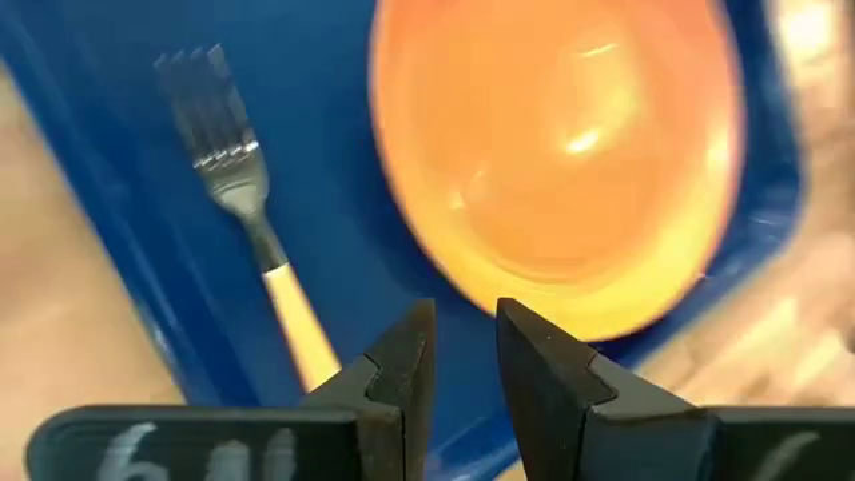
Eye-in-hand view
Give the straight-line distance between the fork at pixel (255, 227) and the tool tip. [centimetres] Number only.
12.2
